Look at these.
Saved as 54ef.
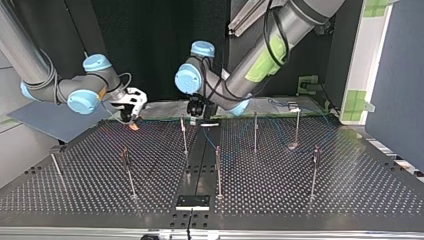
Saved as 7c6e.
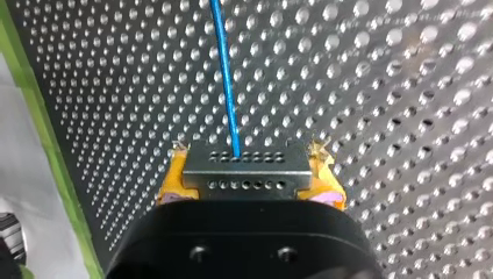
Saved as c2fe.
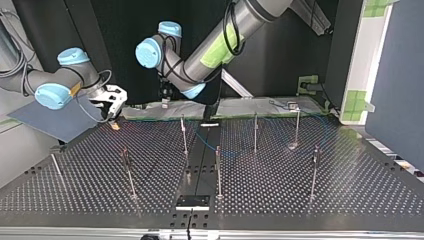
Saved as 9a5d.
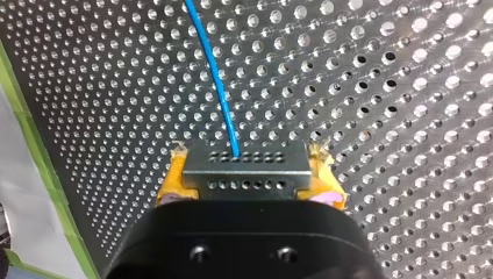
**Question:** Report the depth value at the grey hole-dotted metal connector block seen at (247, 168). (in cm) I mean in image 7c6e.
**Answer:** Around 11.7 centimetres.

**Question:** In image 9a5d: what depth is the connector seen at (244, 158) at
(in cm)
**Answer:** Around 12.3 centimetres.

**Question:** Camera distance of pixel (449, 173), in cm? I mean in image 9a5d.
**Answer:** Around 26.7 centimetres.

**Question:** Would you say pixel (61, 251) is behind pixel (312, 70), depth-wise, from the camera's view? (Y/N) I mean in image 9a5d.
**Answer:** Y.

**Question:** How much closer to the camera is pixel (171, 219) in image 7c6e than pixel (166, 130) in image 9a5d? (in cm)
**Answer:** 30.0 centimetres.

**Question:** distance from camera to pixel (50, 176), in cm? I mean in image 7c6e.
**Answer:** Around 52.8 centimetres.

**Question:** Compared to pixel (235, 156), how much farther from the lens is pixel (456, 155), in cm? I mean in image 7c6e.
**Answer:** Around 11.3 centimetres.

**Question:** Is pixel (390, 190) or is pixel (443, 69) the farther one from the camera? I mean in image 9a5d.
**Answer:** Pixel (390, 190).

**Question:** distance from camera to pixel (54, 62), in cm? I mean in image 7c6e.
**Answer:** Around 40.2 centimetres.

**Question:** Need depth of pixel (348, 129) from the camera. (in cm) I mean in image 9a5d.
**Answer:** Around 28.8 centimetres.

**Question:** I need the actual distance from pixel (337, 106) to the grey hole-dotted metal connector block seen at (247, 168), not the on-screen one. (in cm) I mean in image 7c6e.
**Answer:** Around 16.4 centimetres.

